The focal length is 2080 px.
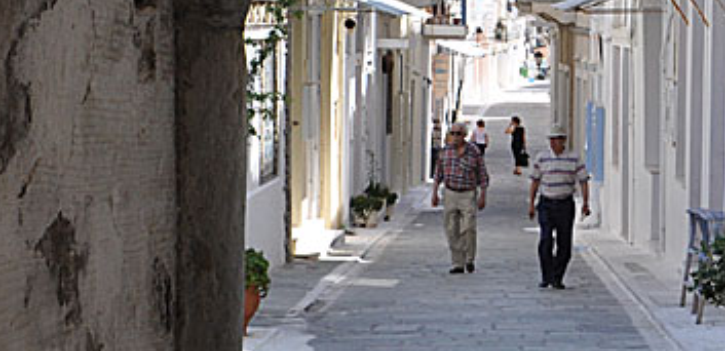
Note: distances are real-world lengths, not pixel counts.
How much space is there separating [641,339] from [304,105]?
27.8 ft

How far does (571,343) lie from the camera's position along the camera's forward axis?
1499cm

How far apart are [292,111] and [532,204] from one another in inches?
112

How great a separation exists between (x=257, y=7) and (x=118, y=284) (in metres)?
12.1

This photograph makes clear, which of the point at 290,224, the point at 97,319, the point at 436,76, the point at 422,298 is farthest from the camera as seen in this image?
the point at 436,76

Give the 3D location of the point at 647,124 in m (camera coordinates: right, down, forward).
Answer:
(3.20, -0.58, 23.16)

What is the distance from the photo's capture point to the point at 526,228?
28.6 meters

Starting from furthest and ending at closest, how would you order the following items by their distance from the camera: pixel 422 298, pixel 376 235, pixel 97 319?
pixel 376 235 → pixel 422 298 → pixel 97 319

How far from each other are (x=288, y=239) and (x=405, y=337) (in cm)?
645

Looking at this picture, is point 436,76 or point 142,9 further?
point 436,76

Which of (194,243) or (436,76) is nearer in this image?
(194,243)

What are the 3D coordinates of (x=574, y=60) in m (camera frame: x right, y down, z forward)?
(3.90, -2.12, 38.20)

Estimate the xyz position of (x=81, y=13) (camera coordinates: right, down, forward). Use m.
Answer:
(-0.71, -0.41, 5.32)

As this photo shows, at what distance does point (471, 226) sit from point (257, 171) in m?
2.92

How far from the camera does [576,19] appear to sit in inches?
1382

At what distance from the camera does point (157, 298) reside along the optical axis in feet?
20.1

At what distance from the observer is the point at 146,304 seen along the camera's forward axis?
6.03 m

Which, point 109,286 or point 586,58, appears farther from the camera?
point 586,58

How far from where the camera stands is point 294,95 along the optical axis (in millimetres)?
22088

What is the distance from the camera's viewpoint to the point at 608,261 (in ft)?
73.9

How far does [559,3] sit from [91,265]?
27.0m

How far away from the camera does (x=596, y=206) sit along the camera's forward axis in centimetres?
3117

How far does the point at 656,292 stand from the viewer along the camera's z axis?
18668 millimetres
